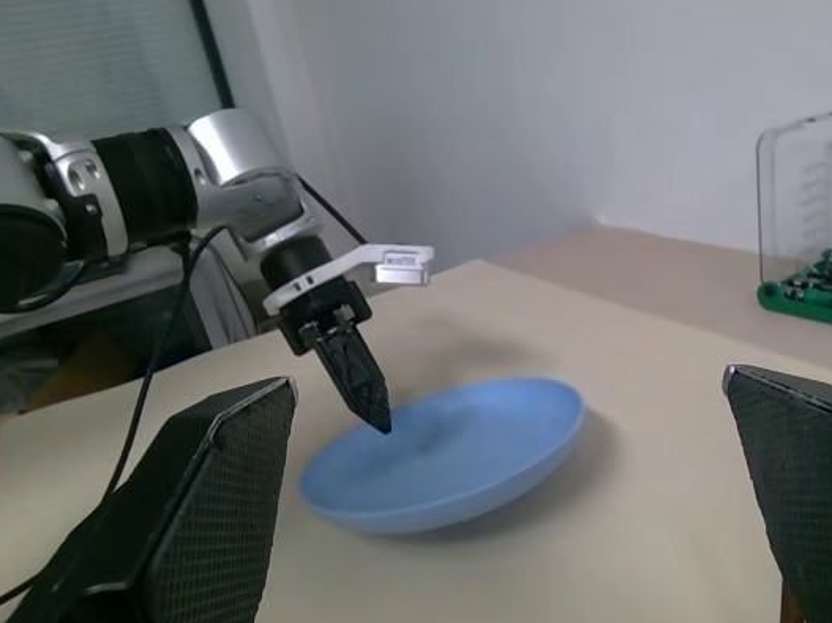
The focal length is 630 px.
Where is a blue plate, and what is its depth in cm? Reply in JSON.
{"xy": [447, 456], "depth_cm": 42.9}
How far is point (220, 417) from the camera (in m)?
0.074
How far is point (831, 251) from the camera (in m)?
0.620
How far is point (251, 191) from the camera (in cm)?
39.1
